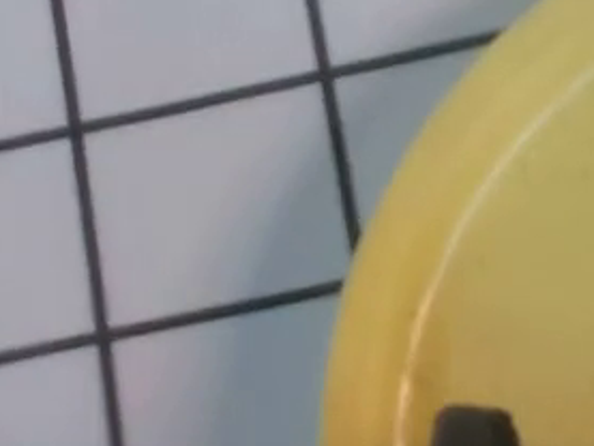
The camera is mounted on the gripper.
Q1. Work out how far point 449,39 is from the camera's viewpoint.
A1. 10in.

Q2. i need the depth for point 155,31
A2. 10in.

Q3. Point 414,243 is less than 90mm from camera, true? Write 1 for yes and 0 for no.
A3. 0

